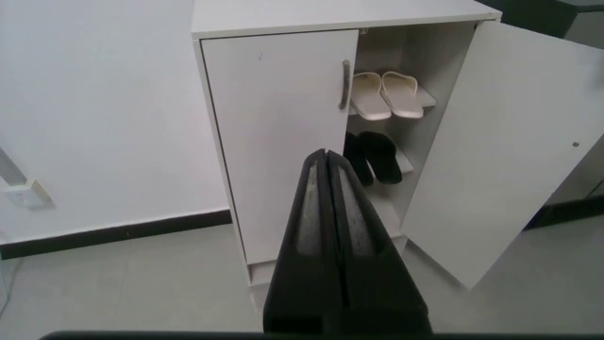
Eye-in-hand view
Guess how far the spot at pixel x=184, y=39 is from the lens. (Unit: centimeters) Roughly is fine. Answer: 78 cm
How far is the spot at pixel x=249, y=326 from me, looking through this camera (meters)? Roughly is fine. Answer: 0.96 m
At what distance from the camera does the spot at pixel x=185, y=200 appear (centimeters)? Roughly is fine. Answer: 114 cm
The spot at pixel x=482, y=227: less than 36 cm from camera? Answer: Nope
